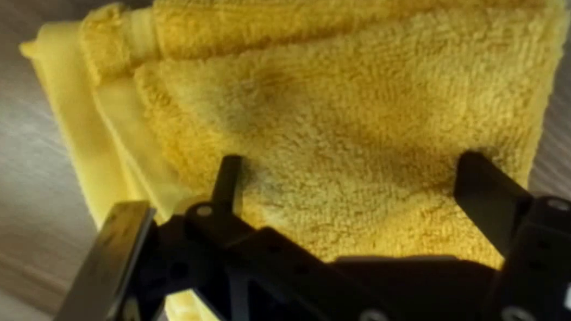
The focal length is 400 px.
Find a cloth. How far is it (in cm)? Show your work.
Location: (359, 103)
Opposite edges: (50, 104), (542, 123)
Apparent size = sqrt((542 - 50)^2 + (123 - 104)^2) = 492 px
Real size: about 18.3 cm
Distance from the camera = focal length * real size / apparent size = 400 * 18.3 / 492 = 14.9 cm
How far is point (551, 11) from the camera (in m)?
0.128
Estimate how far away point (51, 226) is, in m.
0.199
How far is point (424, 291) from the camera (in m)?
0.085
